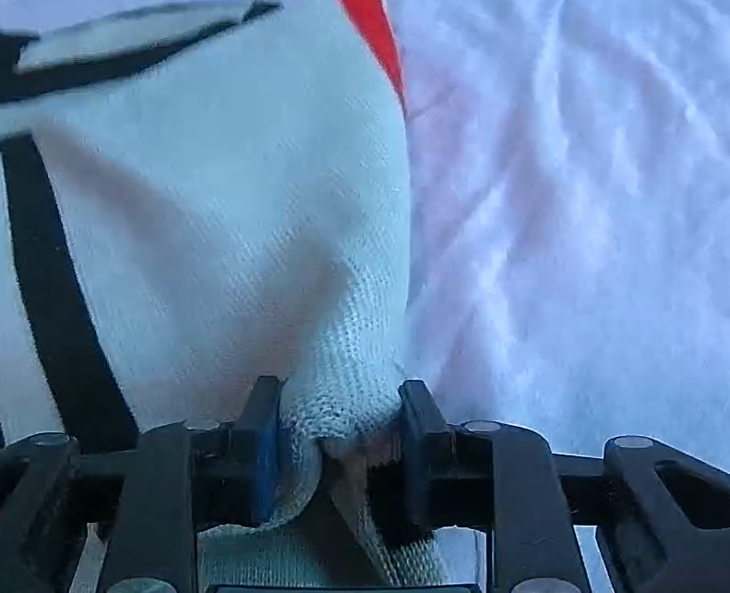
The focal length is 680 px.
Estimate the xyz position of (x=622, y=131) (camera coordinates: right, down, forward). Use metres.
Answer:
(0.091, -0.056, 0.225)

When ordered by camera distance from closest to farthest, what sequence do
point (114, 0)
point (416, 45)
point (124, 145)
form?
point (124, 145)
point (416, 45)
point (114, 0)

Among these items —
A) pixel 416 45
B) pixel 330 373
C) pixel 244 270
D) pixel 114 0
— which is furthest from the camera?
pixel 114 0

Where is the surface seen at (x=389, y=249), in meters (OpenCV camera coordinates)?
(0.006, -0.012, 0.174)

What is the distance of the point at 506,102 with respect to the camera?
0.24m

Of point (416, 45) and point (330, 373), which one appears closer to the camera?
point (330, 373)

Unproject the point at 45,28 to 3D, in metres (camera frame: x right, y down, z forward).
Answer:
(-0.166, -0.137, 0.309)

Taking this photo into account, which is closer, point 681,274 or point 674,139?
point 681,274

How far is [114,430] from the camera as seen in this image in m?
0.15

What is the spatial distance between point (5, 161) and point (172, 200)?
0.294 feet

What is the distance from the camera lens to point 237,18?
0.877 feet

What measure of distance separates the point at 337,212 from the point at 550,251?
6.5cm

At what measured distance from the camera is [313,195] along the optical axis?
193mm

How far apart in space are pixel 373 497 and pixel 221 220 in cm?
10.0

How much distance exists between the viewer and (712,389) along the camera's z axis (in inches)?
6.55

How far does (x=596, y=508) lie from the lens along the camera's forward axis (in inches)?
3.55

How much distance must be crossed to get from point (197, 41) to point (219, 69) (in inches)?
1.23

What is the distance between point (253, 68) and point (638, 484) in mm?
203

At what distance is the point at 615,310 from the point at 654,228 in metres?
0.04

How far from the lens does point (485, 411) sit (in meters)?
0.17

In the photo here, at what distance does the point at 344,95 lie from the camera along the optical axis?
219mm

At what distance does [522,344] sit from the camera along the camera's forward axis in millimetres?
181
